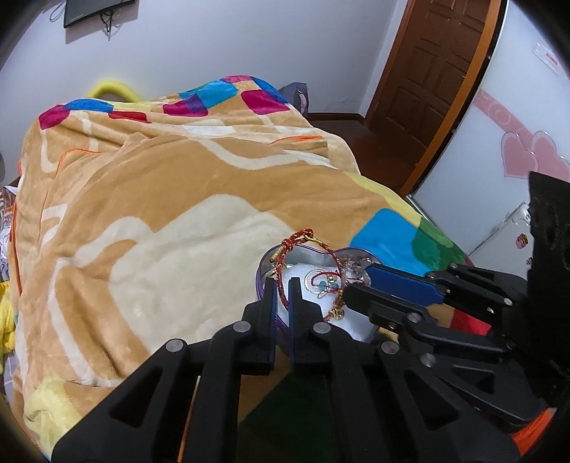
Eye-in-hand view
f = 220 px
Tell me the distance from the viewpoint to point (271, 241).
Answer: 0.198 m
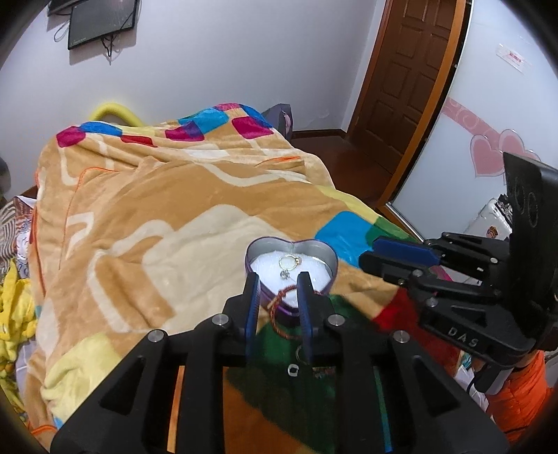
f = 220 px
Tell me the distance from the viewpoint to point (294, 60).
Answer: 1.234 m
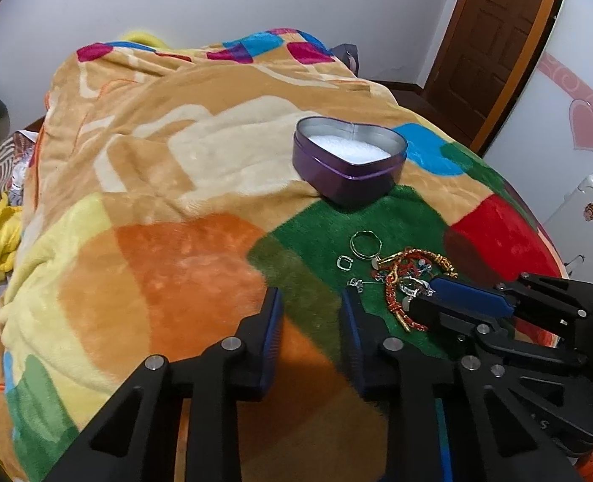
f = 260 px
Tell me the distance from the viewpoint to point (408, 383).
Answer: 0.058 m
